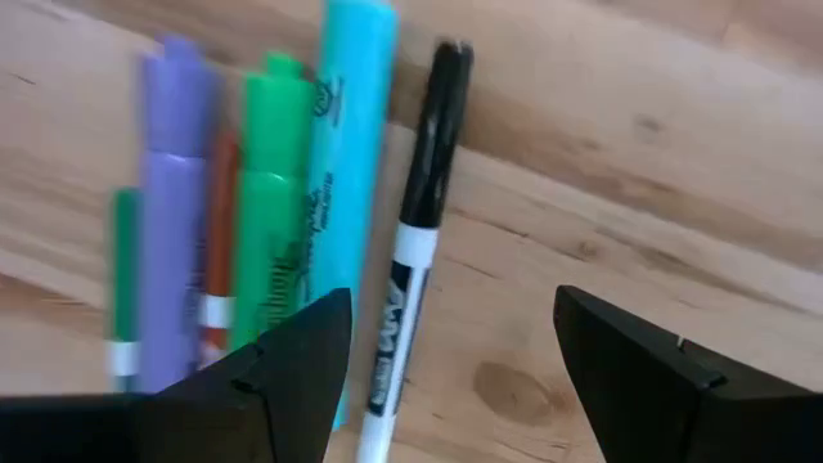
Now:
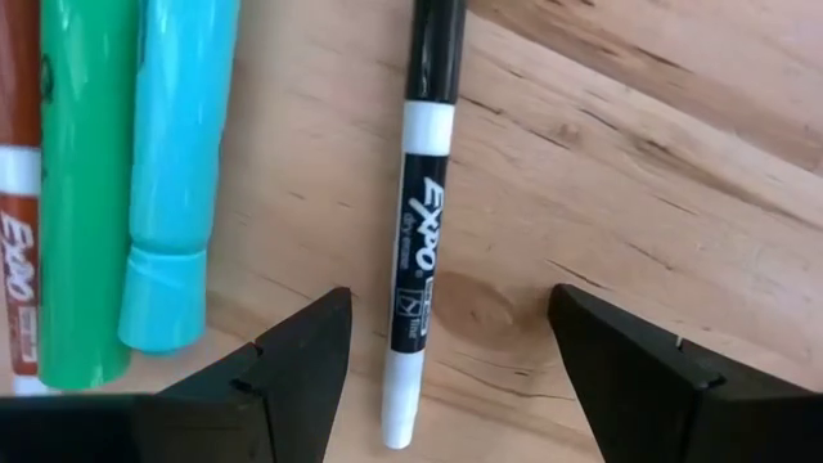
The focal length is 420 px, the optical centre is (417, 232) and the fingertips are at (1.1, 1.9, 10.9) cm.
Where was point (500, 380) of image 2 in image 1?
[540, 451]
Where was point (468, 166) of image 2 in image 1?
[502, 278]
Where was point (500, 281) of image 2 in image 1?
[536, 370]
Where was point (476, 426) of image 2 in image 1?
out of view
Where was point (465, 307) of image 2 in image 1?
[506, 391]
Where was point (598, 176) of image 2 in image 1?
[612, 282]
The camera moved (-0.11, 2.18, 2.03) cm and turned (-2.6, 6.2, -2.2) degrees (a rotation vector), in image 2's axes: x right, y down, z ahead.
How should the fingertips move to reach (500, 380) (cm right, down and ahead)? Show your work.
In image 1: (540, 451)
Lens distortion: small
Corrected for the turn = (540, 451) rotated by (2.6, -6.2, 2.2) degrees = (482, 426)
Shift in y = 426 - 380 = 46 px
Pixels from centre = 426 - 232 = 194 px
Depth = (focal length * move down - pixels from centre * move ahead) / shift = (420 * 2.18 - 194 * 2.03) / 46 = (915.6 - 393.82) / 46 = 521.78 / 46 = 11.3 cm
Right of the camera = (x - centre x) * depth / focal length = (500 - 417) * 11.3 / 420 = 2.2 cm
Down from the camera = (y - centre y) * depth / focal length = (380 - 232) * 11.3 / 420 = 4.0 cm
From the fingertips = (right, down, depth) - fingertips = (2.2, 4.0, 11.3) - (1.1, 1.9, 10.9) = (1.1, 2.1, 0.4) cm
Between the fingers? no
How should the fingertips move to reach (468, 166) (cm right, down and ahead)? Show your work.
In image 1: (502, 278)
Lens distortion: small
Corrected for the turn = (502, 278) rotated by (2.6, -6.2, 2.2) degrees = (454, 261)
Shift in y = 261 - 166 = 95 px
Pixels from centre = 261 - 232 = 29 px
Depth = (focal length * move down - pixels from centre * move ahead) / shift = (420 * 2.18 - 29 * 2.03) / 95 = (915.6 - 58.87) / 95 = 856.73 / 95 = 9.0 cm
Right of the camera = (x - centre x) * depth / focal length = (468 - 417) * 9.0 / 420 = 1.1 cm
Down from the camera = (y - centre y) * depth / focal length = (166 - 232) * 9.0 / 420 = -1.4 cm
From the fingertips = (right, down, depth) - fingertips = (1.1, -1.4, 9.0) - (1.1, 1.9, 10.9) = (0.0, -3.3, -1.9) cm
Between the fingers? no
